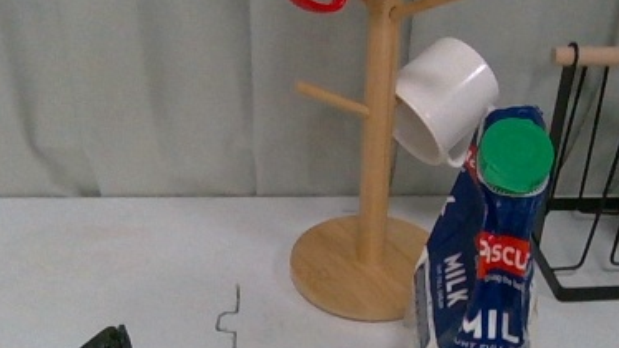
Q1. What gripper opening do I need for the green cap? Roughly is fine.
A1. Probably around 30mm.

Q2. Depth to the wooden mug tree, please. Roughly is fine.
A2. Approximately 516mm.

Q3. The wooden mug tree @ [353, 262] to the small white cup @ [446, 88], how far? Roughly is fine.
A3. It's about 154mm.

